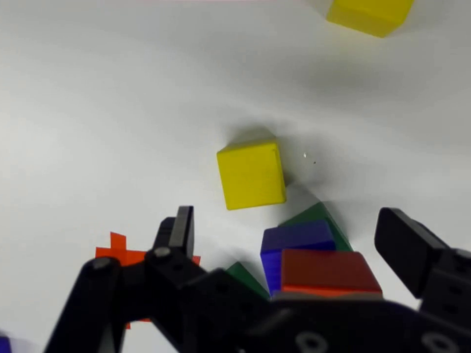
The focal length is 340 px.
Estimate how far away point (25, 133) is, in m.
0.358
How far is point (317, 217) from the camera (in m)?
0.282
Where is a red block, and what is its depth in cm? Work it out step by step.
Pixel: (326, 273)
Endpoints: (281, 271), (373, 275)
Size in the image = √((373 - 281)² + (275 - 271)²) = 92 px
Physical size ≈ 4.9 cm
Distance = focal length · physical size / size in the image = 340 · 4.9 / 92 = 18.1 cm
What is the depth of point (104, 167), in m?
0.348
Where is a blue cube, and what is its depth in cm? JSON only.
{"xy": [308, 236], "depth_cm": 23.6}
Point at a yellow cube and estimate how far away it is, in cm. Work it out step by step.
Pixel: (249, 161)
Endpoints: (246, 143), (255, 205)
Size in the image = √((255 - 246)² + (205 - 143)²) = 63 px
Physical size ≈ 5.1 cm
Distance = focal length · physical size / size in the image = 340 · 5.1 / 63 = 27.5 cm
